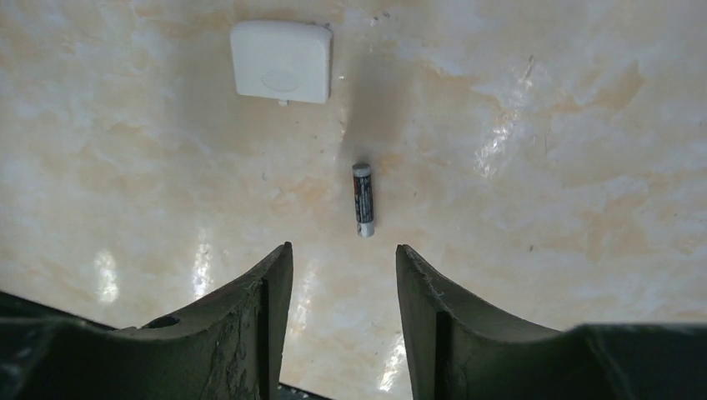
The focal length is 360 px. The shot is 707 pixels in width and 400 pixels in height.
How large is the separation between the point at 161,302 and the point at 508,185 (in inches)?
10.16

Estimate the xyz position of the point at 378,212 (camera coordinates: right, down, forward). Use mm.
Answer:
(15, 6, 210)

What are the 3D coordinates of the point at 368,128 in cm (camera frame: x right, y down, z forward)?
(0.7, -3.8, 18.9)

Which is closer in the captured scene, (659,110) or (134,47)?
(659,110)

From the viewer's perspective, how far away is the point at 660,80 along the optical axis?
0.521ft

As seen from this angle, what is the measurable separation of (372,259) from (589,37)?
0.517 ft

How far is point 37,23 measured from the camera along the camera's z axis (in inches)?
7.48

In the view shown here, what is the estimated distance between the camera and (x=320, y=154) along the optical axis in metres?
0.199

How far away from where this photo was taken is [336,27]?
0.170 meters

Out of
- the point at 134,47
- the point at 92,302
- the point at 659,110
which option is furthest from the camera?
the point at 92,302

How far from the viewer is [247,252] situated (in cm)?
23.8

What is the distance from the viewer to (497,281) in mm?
218

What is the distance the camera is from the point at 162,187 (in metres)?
0.225

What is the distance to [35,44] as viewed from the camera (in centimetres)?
19.6

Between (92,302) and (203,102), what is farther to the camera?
(92,302)

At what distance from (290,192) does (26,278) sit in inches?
9.62

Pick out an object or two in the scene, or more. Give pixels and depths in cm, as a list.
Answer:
- table [542,125]: 17.5 cm

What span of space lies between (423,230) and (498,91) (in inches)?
3.33
